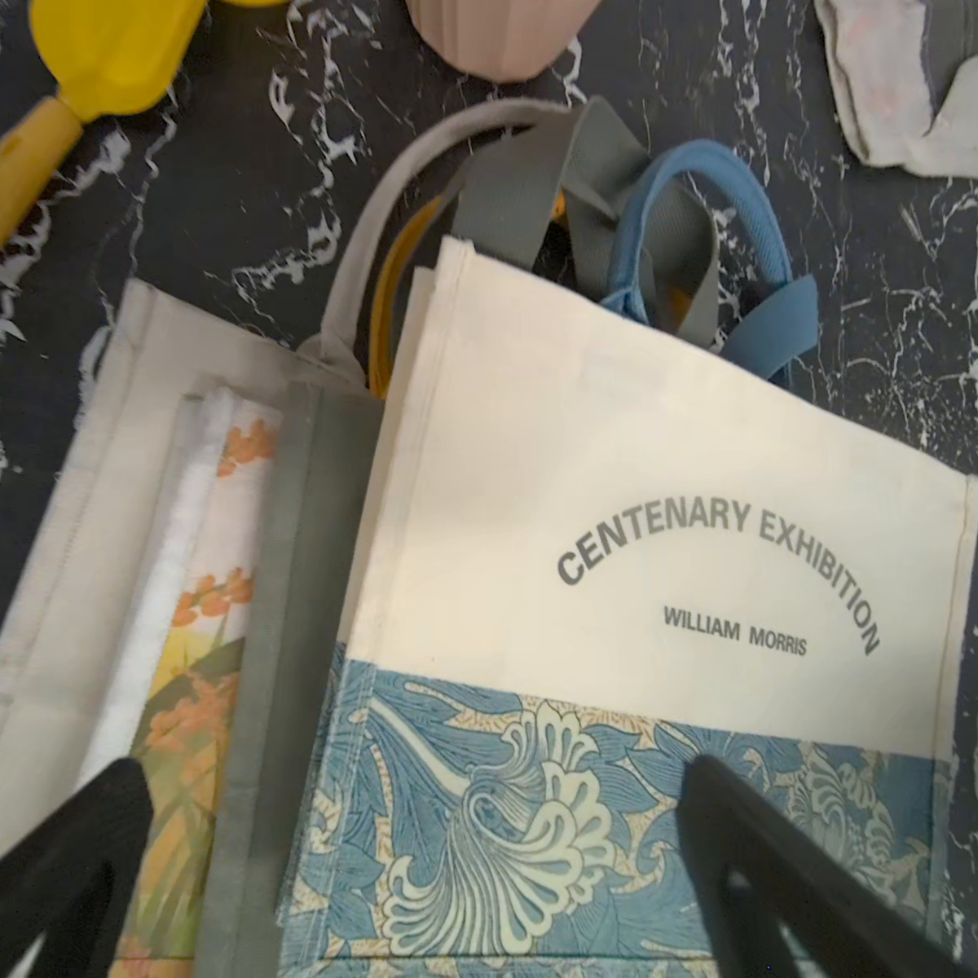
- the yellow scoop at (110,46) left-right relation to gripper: left
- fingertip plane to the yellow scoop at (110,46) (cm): 25.2
